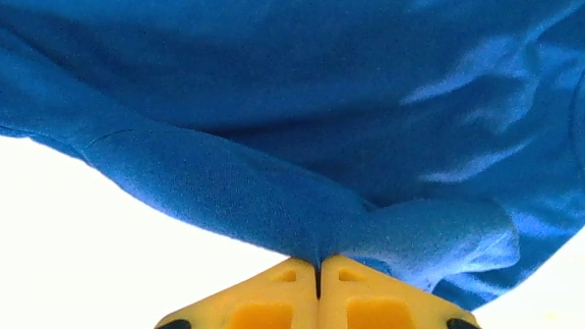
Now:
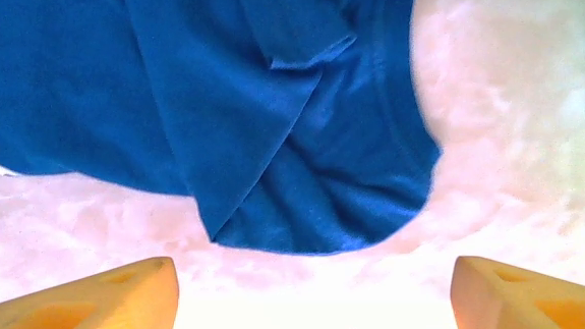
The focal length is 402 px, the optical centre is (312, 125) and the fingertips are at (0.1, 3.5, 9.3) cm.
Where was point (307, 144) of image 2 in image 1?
[500, 130]
